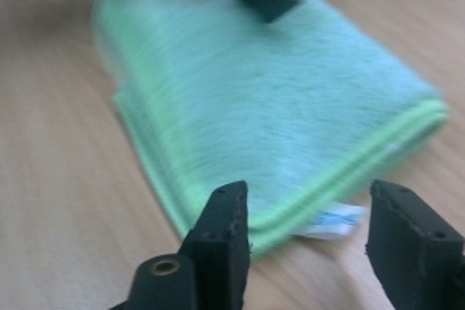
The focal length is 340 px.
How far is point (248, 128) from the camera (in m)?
0.155
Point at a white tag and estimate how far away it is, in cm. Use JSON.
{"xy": [335, 222], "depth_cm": 14.2}
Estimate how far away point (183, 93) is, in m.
0.167
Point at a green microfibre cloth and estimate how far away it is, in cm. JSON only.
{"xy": [280, 104], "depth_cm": 15.8}
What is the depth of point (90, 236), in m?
0.157
